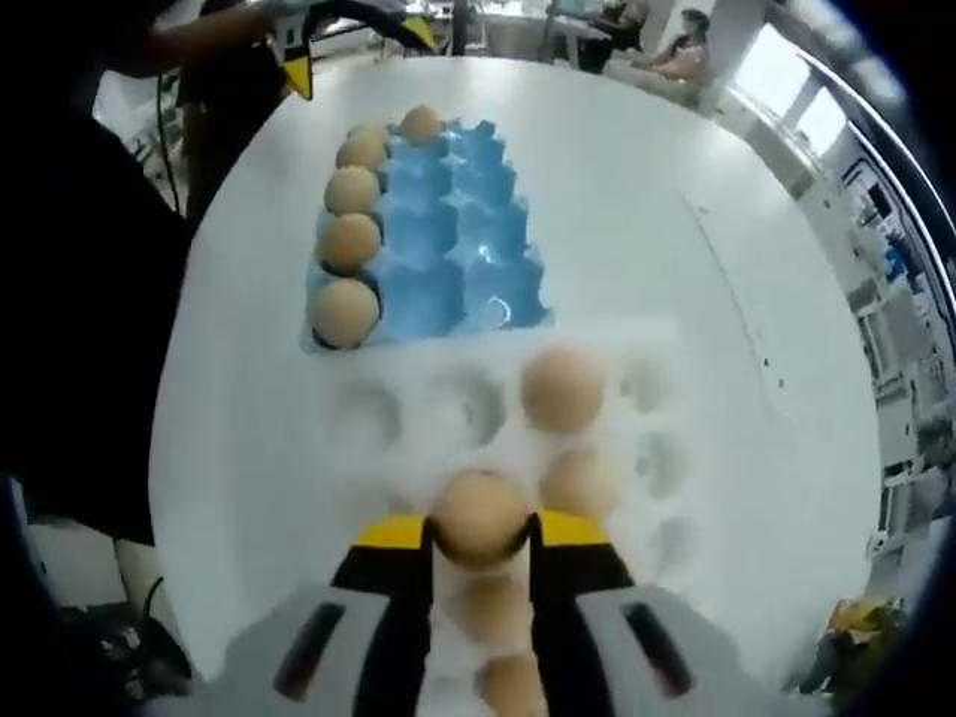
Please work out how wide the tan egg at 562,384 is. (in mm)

40 millimetres.

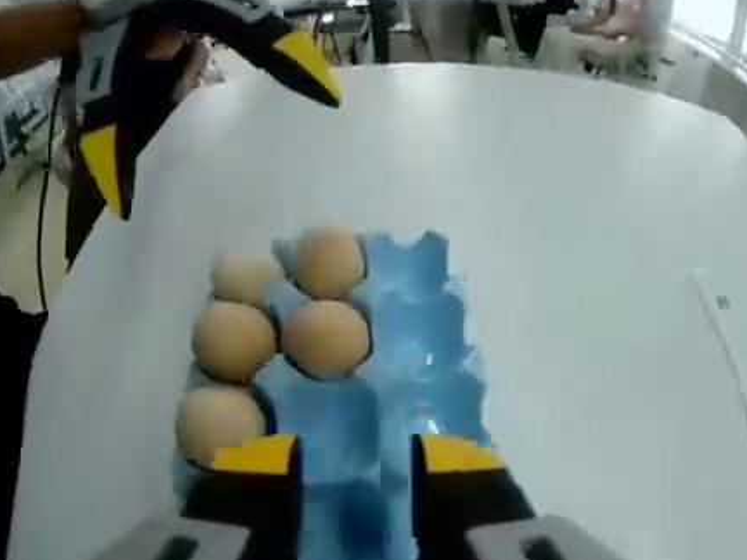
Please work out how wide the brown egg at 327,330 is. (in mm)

40 millimetres.

